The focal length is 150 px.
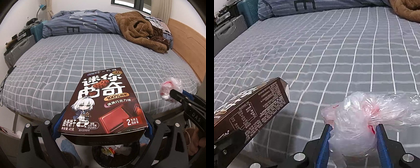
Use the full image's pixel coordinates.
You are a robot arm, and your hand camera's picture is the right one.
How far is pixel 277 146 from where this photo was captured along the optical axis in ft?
0.90

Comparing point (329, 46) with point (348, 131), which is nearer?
point (348, 131)

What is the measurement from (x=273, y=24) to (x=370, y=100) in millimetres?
984

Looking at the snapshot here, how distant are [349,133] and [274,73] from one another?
37.5 centimetres

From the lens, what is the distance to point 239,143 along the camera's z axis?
0.471 feet

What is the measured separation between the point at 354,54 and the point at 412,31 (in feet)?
0.94

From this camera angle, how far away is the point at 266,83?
0.21 m

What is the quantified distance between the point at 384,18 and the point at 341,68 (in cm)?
46.3

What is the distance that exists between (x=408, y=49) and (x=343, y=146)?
1.304 feet

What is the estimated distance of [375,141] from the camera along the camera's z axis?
4.03 inches

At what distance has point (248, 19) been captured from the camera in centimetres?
111.4

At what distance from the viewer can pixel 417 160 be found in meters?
0.06

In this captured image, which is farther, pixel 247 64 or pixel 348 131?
pixel 247 64

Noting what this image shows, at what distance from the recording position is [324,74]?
1.237 ft

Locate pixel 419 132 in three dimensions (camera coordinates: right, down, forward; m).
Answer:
(0.166, 0.081, 0.196)

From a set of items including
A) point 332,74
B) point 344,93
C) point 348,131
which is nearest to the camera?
point 348,131

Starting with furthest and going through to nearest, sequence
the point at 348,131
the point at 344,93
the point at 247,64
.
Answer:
the point at 247,64 > the point at 344,93 > the point at 348,131

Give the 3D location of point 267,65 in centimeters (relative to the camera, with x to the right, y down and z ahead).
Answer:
(-16.9, -6.1, 48.3)

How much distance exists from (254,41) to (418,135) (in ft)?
2.75

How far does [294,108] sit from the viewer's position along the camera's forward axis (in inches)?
12.11

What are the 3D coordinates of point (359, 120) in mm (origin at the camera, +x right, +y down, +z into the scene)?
(32, 27, 108)

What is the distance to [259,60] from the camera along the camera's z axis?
543mm

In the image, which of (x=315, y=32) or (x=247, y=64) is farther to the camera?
(x=315, y=32)
